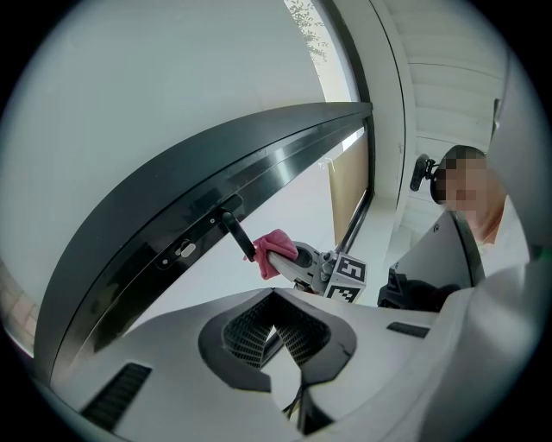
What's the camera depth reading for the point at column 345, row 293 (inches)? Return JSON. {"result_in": 7.7}
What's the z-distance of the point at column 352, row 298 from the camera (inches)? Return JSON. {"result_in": 7.7}
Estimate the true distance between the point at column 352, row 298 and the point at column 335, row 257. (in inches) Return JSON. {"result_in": 3.3}
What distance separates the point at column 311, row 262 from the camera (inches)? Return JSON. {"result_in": 10.3}
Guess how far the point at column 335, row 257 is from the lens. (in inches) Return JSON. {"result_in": 9.7}
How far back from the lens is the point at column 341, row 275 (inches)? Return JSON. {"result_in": 7.9}
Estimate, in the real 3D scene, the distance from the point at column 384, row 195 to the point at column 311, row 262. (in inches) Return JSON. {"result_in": 55.1}
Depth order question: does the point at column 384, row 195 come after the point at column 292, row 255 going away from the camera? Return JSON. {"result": true}
